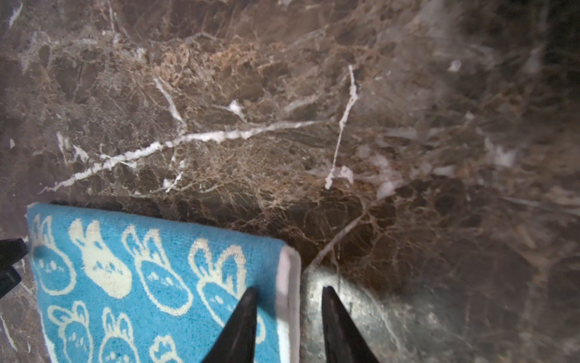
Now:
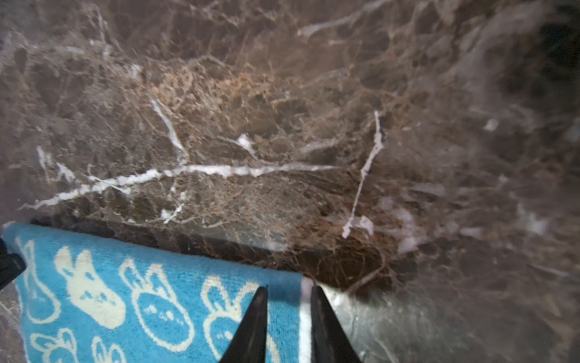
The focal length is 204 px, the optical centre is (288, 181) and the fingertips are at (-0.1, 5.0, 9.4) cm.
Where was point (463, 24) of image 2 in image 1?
out of view
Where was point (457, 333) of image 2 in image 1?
[437, 274]
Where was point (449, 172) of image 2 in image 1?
[420, 115]
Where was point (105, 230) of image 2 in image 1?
[114, 204]
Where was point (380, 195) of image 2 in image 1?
[358, 144]
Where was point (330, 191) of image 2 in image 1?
[312, 145]
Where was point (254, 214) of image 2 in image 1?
[245, 174]
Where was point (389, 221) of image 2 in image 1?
[367, 169]
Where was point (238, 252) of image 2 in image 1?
[232, 213]
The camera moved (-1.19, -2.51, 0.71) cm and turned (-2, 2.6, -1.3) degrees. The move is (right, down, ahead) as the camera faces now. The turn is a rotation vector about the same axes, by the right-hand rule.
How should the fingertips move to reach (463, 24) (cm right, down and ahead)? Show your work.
In image 1: out of view, so can't triangulate
Estimated depth ≈ 7.5 cm
Right of the camera ≈ 6.4 cm
Down from the camera ≈ -5.4 cm
From the fingertips = (right, down, depth) - fingertips = (6.4, -5.4, 7.5) - (-0.1, 5.0, 9.4) = (6.5, -10.4, -1.9) cm
Between the fingers? no
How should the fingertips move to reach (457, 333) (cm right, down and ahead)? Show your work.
In image 1: (437, 274)
Lens distortion: small
With the camera's turn undone = (437, 274) rotated by (2, -2.6, 1.3) degrees = (419, 266)
Disparity in y = 266 - 333 = -67 px
Pixels from centre = 266 - 181 = 85 px
Depth = (focal length · move down - pixels from centre · move ahead) / disparity = (204 · (-2.51) - 85 · 0.71) / (-67) = (-512.04 - 60.35) / (-67) = -572.39 / (-67) = 8.5 cm
Right of the camera ≈ 7.1 cm
Down from the camera ≈ 6.0 cm
From the fingertips = (right, down, depth) - fingertips = (7.1, 6.0, 8.5) - (-0.1, 5.0, 9.4) = (7.2, 1.0, -0.9) cm
Between the fingers? no
